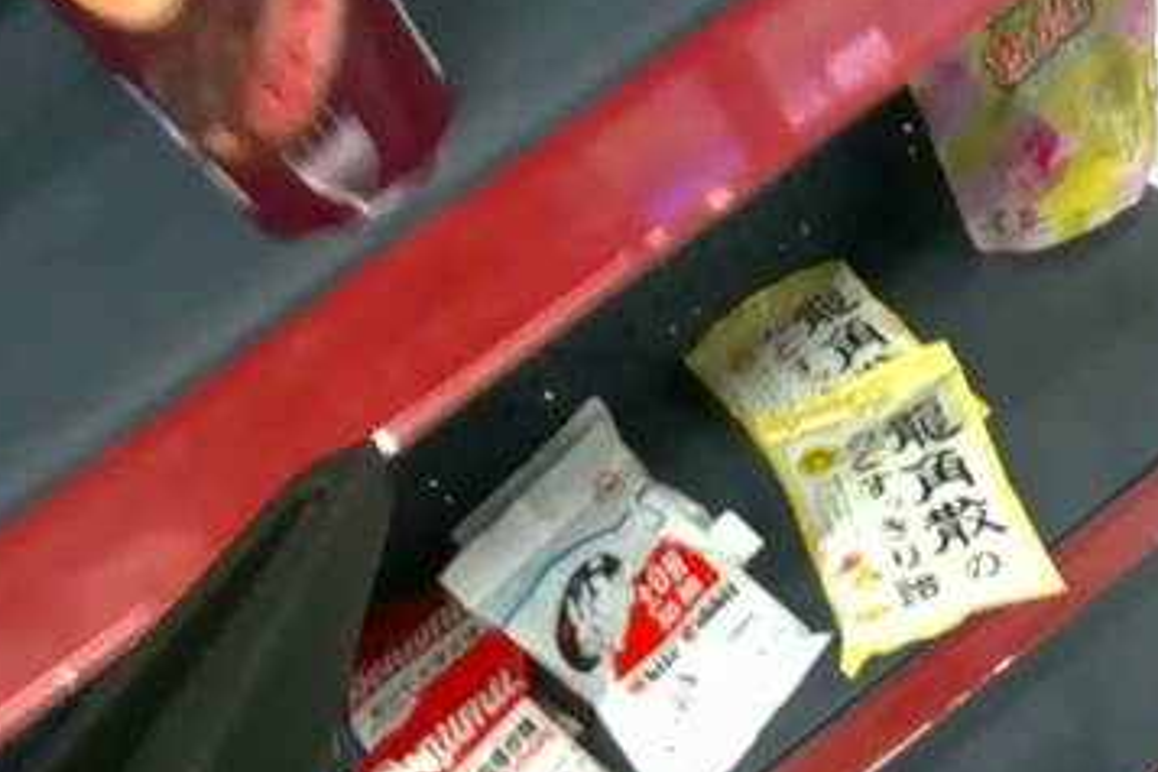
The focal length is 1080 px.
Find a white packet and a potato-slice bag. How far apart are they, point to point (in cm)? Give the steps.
White packet: pixel (643, 621), depth ≈ 63.6 cm
Potato-slice bag: pixel (926, 546), depth ≈ 62.3 cm
Gap across the image ≈ 17.0 cm
Depth gap = 63.6 - 62.3 = 1.3 cm
Straight-line distance = √(gap across the image² + depth gap²) = √(17.0² + 1.3²) = 17.0 cm
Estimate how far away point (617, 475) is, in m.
0.683
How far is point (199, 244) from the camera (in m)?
0.294
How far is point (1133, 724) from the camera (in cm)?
95.1
